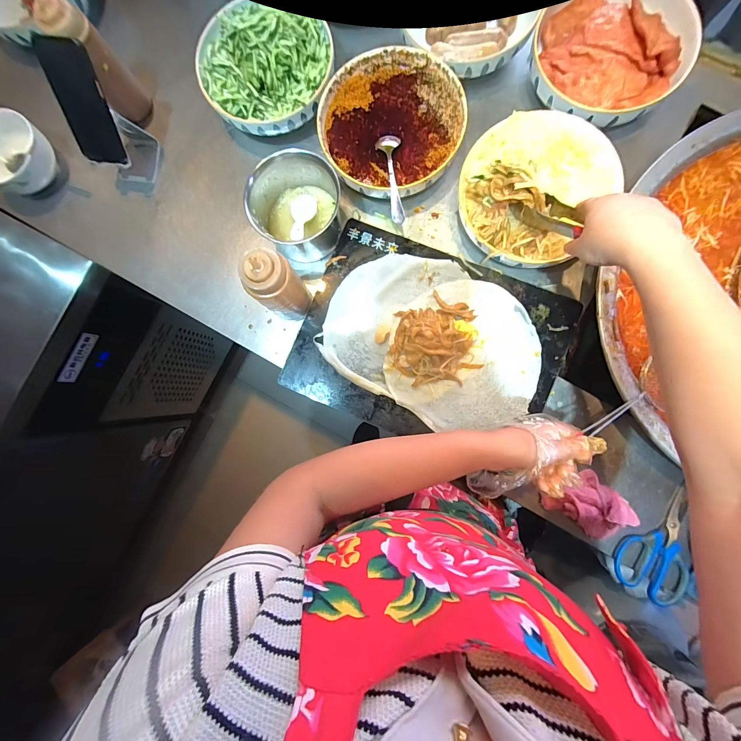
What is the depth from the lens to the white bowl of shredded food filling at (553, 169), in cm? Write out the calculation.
Edge pixels: (458, 187), (624, 187)
Physical size across the view ≈ 24.3 cm
Size in pixels = 624 - 458 = 166 px
Focal length ≈ 340 px
Depth = focal length × physical size / size in pixels = 340 × 24.3 / 166 = 49.8 cm
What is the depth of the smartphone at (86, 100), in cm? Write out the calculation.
Edge pixels: (51, 36), (112, 164)
Physical size across the view ≈ 21.2 cm
Size in pixels = √((112 - 51)² + (164 - 36)²) = 142 px
Depth = focal length × physical size / size in pixels = 340 × 21.2 / 142 = 50.8 cm
